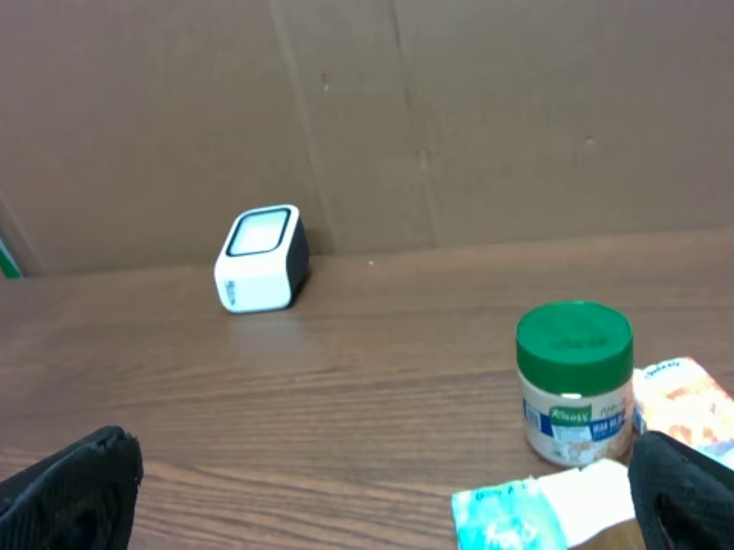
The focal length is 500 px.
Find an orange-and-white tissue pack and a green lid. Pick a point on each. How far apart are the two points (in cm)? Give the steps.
Orange-and-white tissue pack: at (685, 407), depth: about 29.5 cm
Green lid: at (574, 338), depth: about 28.2 cm
Gap in the image plane: about 8.4 cm
Depth gap = 29.5 - 28.2 = 1.3 cm
Total distance = sqrt(gap in the image plane^2 + depth gap^2) = sqrt(8.4^2 + 1.3^2) = 8.5 cm
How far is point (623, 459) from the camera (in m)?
0.30
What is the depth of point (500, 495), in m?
0.26
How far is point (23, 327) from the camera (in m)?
0.68
